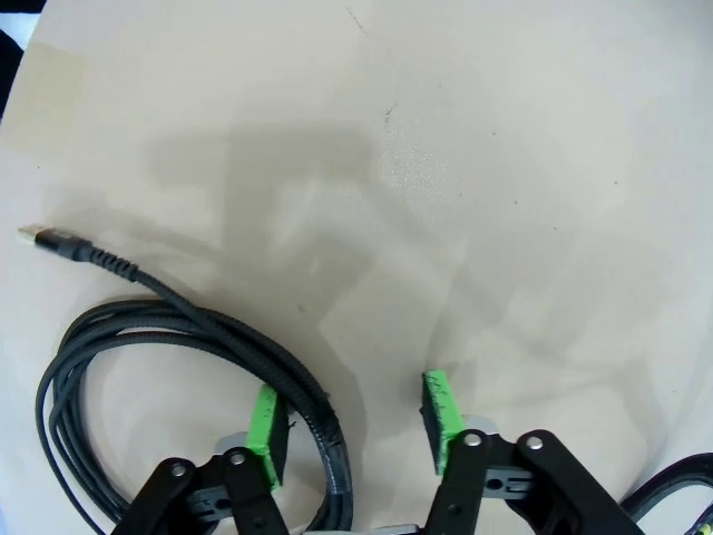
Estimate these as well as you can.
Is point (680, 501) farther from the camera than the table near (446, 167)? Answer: Yes
